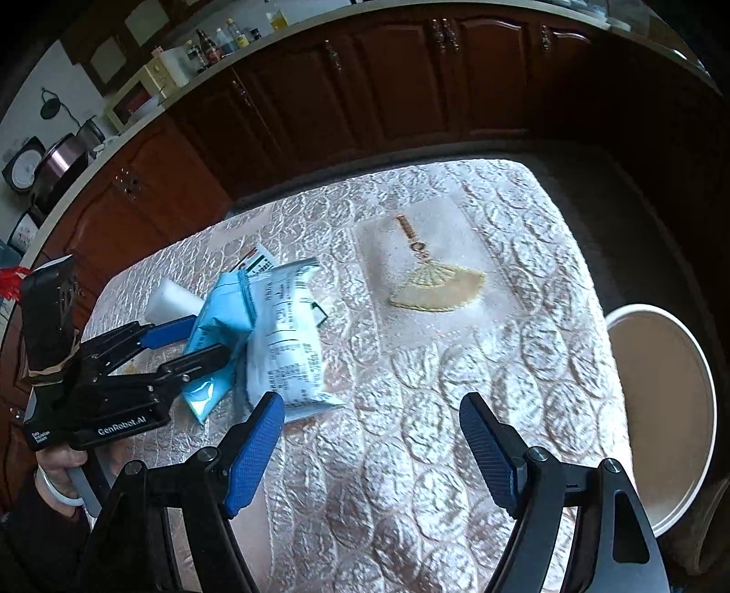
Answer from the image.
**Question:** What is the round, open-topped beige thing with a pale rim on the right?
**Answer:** A bin or bucket

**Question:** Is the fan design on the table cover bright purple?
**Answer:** No, the fan design is a pale gold colour.

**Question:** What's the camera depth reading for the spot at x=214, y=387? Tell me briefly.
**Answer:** 7.6 inches from the camera.

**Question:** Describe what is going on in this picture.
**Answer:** In a kitchen with dark wooden cabinets, a hand-held black gripper reaches towards blue and white packets on a table with a shiny, patterned cover, while another gripper's jaws show in the foreground.

